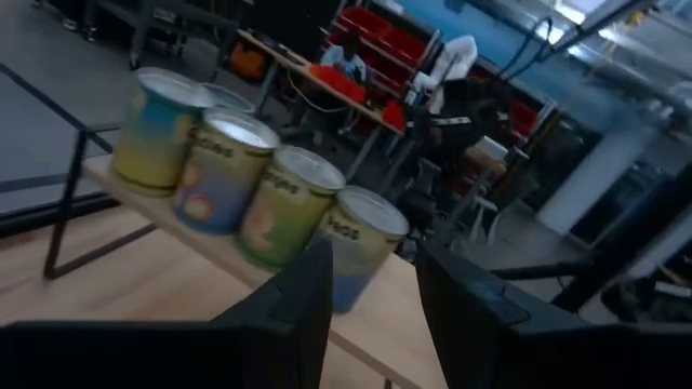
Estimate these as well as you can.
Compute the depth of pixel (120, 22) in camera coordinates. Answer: About 354.9 cm.
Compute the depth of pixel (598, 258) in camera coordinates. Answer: About 67.0 cm.
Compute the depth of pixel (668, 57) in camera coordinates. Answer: About 354.0 cm.
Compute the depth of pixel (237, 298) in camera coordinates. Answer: About 47.0 cm.
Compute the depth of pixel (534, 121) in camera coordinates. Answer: About 403.9 cm.
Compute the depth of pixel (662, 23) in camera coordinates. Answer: About 352.8 cm.
